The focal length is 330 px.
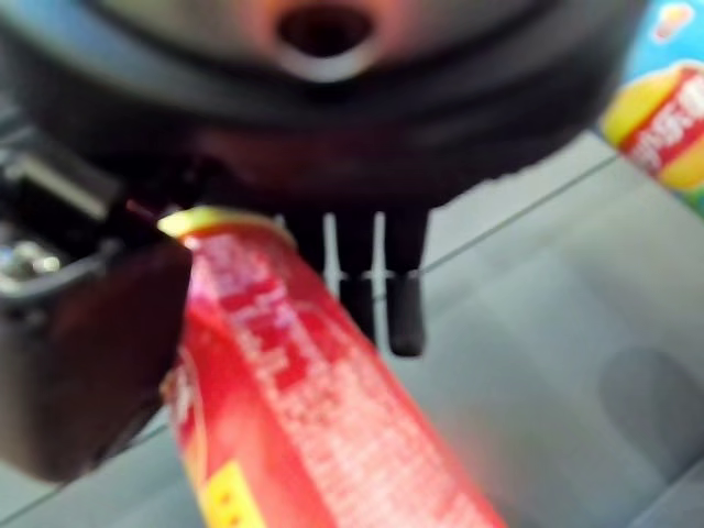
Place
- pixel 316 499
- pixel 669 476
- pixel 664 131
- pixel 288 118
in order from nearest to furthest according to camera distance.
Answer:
1. pixel 288 118
2. pixel 316 499
3. pixel 664 131
4. pixel 669 476

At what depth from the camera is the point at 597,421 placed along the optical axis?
238 millimetres

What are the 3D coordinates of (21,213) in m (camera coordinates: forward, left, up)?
(0.061, 0.061, 0.011)

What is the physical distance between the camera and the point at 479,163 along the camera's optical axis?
6.3 cm

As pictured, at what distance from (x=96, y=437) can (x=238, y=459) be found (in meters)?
0.036

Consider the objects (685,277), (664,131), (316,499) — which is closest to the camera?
(316,499)

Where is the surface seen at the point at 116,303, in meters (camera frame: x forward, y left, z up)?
(0.066, 0.046, -0.006)

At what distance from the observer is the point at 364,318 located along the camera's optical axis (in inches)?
5.33

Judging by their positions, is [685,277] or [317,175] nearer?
[317,175]

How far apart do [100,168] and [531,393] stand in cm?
28.9

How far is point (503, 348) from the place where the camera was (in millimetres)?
272

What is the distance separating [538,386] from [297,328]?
241 mm

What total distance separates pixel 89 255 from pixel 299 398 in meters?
0.054

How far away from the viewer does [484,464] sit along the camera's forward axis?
0.773 feet

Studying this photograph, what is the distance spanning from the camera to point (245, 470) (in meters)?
0.079

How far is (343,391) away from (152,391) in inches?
2.08

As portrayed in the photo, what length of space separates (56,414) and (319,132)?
0.261 feet

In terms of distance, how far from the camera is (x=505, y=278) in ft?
0.982

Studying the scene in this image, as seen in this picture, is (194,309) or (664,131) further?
(664,131)

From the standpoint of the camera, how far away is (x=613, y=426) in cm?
23.5

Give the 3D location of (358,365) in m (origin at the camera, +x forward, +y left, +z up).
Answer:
(0.091, -0.002, -0.025)

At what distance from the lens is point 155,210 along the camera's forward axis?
0.079 meters

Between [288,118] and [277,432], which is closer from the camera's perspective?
[288,118]
